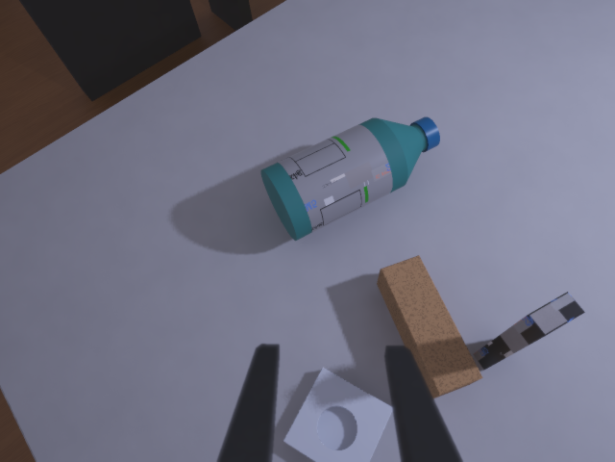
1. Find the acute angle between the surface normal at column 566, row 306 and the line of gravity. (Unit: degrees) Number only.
0
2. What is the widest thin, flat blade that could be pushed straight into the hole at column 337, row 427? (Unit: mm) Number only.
30
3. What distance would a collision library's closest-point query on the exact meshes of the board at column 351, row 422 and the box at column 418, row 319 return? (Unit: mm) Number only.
29
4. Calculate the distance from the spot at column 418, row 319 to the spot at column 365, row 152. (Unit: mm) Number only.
141
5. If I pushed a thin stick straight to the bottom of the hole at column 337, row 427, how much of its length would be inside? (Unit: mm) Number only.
8
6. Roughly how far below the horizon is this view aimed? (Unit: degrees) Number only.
63
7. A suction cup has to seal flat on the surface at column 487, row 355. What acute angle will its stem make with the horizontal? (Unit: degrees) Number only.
0
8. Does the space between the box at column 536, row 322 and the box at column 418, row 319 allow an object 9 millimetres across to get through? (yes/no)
Yes
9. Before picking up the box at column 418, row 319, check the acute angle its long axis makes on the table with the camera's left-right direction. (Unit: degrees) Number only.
71
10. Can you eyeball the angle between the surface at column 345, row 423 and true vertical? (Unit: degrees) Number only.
90
